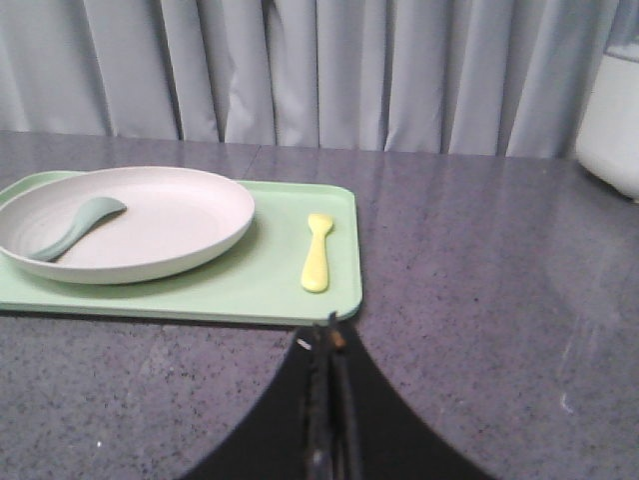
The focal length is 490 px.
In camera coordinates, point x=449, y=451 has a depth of 2.6 inches.
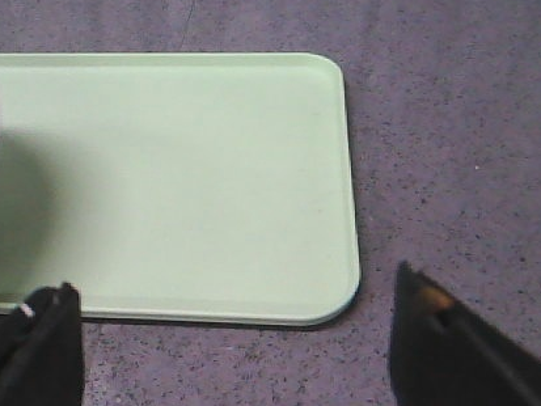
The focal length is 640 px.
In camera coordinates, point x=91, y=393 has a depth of 12.9 inches.
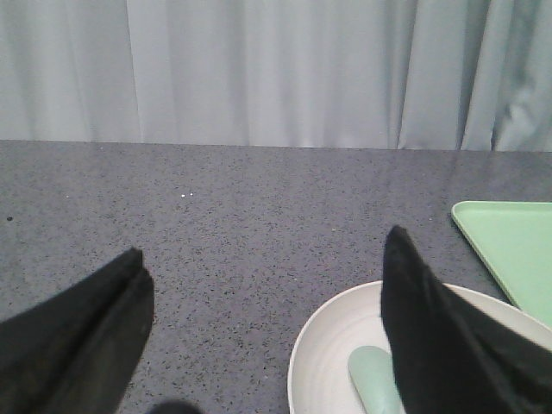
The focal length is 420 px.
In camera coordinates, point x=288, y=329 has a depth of 14.6 inches.
